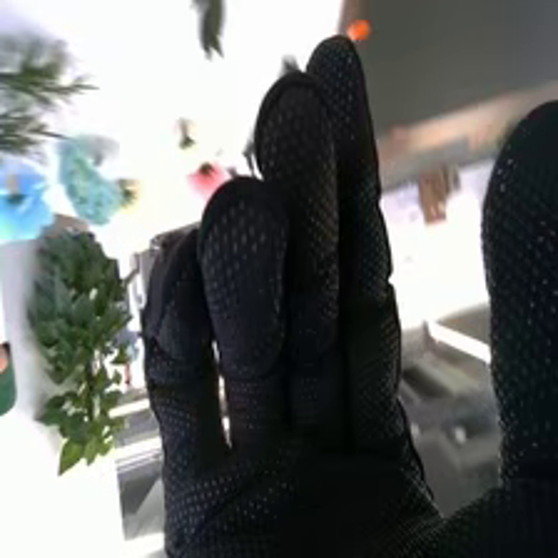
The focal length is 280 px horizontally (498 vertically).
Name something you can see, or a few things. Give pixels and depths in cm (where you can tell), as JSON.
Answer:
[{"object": "blue flower", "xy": [23, 200], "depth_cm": 22.6}, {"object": "teal flower", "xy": [90, 180], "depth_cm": 21.1}, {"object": "leafy green sprig", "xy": [83, 330]}]

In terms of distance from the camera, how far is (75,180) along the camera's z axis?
207 mm

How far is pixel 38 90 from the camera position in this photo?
6.19 inches

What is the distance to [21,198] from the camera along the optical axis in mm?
225

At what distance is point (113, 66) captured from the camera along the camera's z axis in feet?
0.559

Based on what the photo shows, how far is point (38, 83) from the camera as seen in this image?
0.156 m

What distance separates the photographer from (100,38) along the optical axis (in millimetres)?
155

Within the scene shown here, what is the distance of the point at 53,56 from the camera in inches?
6.01

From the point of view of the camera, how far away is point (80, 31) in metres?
0.148
